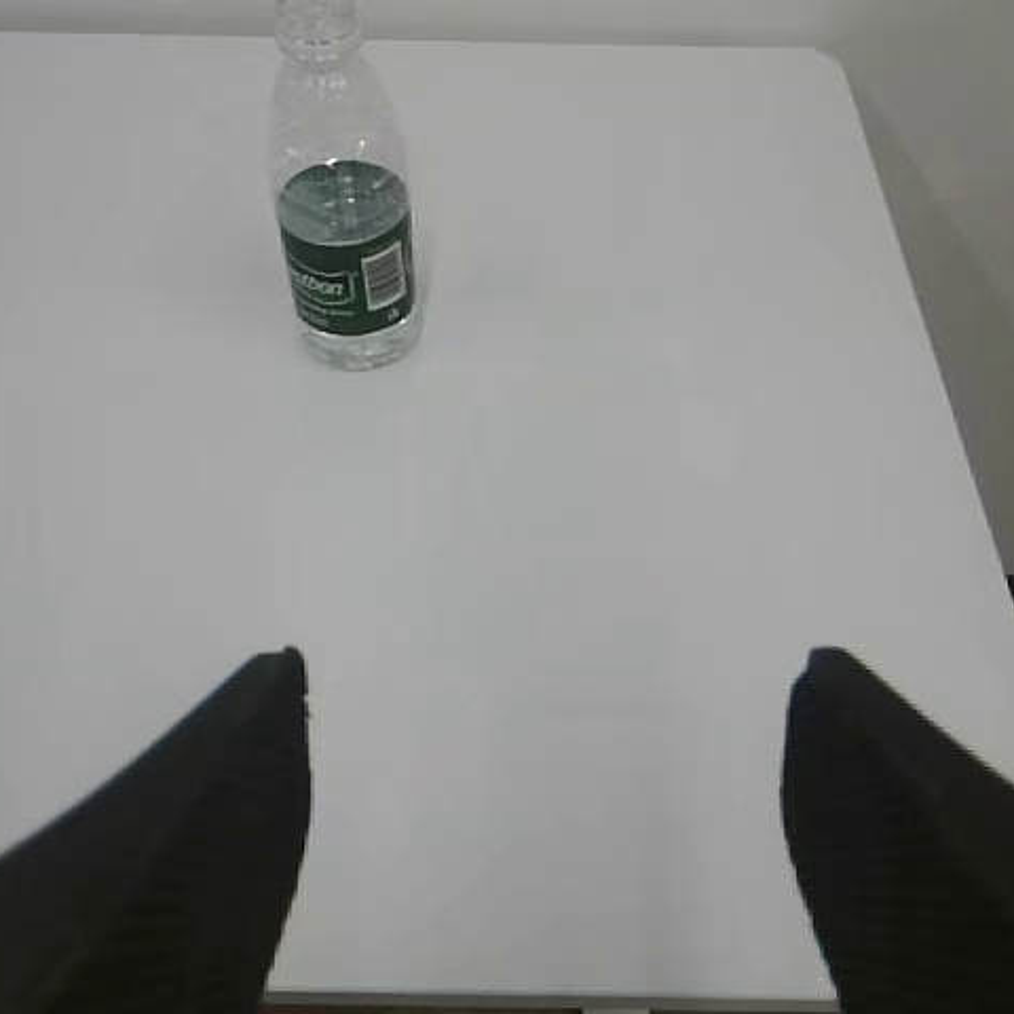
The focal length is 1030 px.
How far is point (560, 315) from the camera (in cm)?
53.8
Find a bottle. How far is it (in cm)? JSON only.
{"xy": [345, 210], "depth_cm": 44.0}
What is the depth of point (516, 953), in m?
0.339
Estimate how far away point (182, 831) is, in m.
0.083
